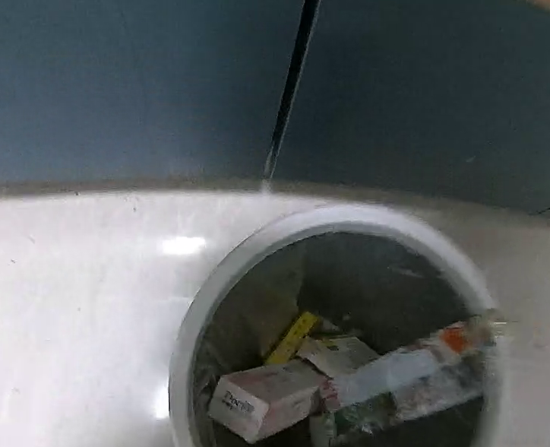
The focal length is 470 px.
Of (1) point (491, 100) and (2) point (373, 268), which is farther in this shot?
(2) point (373, 268)

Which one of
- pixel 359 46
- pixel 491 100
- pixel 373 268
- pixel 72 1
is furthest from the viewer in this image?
pixel 373 268

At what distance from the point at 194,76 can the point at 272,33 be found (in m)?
0.070

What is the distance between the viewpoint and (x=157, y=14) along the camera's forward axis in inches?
9.11

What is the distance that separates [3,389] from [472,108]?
596 millimetres

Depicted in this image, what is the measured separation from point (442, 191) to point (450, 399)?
10.24 inches

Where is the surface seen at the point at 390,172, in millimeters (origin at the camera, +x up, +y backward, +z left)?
(56, -480, -121)

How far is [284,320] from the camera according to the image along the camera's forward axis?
458 millimetres

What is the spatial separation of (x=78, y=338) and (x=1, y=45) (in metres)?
0.396

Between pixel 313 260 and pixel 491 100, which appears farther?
pixel 313 260

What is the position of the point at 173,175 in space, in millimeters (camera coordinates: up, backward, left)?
(52, -490, 105)

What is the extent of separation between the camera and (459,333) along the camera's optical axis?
0.325 metres

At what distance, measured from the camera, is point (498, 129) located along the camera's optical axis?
0.354 meters

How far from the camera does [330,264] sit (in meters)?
0.396

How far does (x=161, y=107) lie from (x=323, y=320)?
268 mm

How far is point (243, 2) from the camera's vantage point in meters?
0.227

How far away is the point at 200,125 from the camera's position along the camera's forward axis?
1.234 ft

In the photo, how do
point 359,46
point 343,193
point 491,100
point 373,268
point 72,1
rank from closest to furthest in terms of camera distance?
1. point 72,1
2. point 359,46
3. point 491,100
4. point 373,268
5. point 343,193

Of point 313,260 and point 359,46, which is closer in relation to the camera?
point 359,46

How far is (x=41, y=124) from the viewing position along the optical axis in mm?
341

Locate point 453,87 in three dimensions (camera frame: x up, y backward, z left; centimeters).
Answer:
(9.9, -30.2, -12.6)

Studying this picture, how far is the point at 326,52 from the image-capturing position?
10.88 inches

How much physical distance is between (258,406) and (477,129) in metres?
0.285
